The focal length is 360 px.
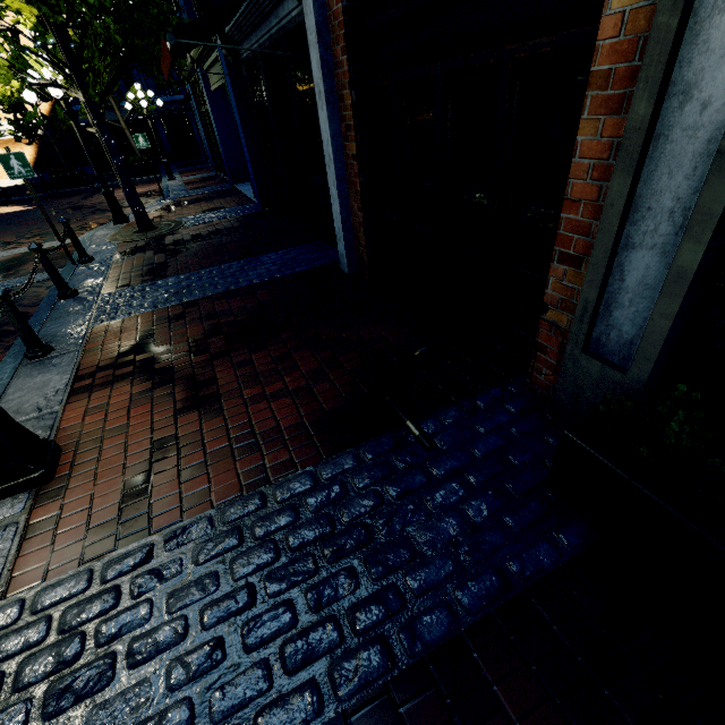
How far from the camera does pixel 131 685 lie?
65.5 inches

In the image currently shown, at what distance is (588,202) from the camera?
203 cm

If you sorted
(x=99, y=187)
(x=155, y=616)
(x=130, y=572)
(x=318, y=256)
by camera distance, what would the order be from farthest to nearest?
(x=99, y=187)
(x=318, y=256)
(x=130, y=572)
(x=155, y=616)

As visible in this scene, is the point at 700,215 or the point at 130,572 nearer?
the point at 700,215

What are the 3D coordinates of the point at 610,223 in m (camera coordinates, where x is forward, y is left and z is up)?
(1.92, -1.31, 0.73)

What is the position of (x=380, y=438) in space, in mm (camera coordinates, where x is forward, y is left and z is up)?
(2723, -132, -574)

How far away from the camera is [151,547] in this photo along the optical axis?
220 cm

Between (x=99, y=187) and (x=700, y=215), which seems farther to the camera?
(x=99, y=187)

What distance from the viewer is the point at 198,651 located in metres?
1.74

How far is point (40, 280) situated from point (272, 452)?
7.58 metres

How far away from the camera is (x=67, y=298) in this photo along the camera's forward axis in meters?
5.79

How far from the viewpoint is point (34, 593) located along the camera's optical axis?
2053 mm

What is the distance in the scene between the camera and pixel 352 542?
6.90ft

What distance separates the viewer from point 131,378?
12.4 ft

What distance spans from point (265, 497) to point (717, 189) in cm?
280

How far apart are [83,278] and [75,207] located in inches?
433

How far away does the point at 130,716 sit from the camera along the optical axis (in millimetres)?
1576

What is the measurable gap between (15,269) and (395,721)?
10788 mm

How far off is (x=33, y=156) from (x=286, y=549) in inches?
1255

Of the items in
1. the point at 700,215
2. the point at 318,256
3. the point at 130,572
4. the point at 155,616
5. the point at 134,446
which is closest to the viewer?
the point at 700,215

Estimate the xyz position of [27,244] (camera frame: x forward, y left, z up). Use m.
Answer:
(9.97, 9.21, 3.26)

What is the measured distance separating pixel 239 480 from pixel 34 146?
31135 millimetres

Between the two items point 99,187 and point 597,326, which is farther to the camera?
point 99,187
